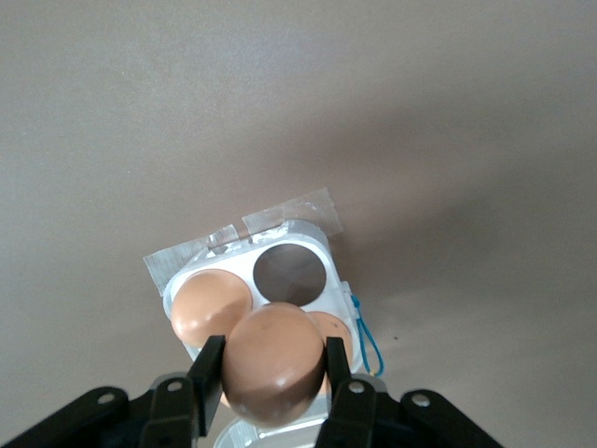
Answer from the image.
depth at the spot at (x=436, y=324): 25 cm
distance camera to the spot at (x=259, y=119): 21 cm
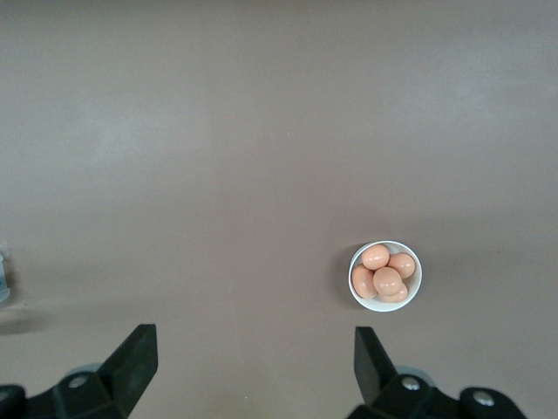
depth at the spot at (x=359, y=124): 55 cm
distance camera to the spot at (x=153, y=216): 57 cm
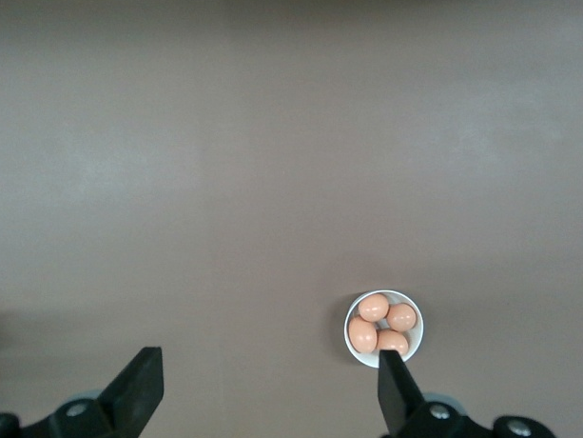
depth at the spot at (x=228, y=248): 57 cm
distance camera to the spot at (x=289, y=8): 55 cm
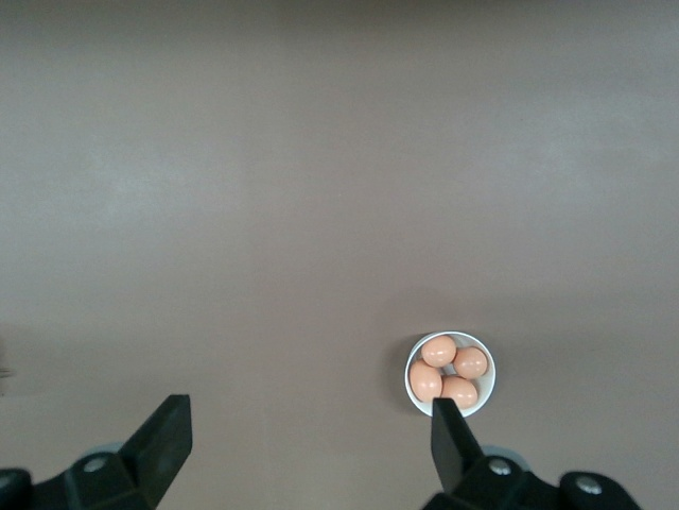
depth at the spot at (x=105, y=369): 57 cm
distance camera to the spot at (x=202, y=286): 56 cm
